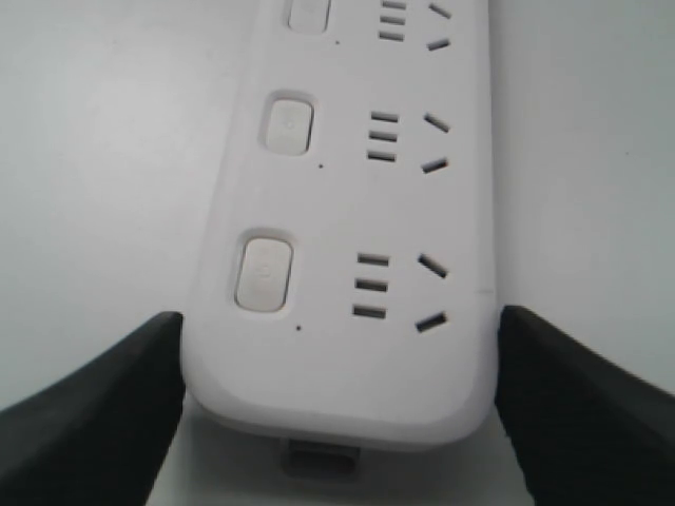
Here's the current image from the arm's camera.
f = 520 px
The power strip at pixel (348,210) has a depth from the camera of one hundred twenty-five millimetres.
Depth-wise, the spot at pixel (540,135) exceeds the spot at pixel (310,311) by sixty-five millimetres.
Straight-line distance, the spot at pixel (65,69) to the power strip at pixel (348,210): one hundred fourteen millimetres.
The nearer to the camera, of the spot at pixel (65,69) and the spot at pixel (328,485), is the spot at pixel (328,485).
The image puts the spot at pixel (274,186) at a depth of one hundred twenty-six millimetres.
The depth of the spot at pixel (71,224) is one hundred fifty millimetres.
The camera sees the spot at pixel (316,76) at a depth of one hundred forty-three millimetres.
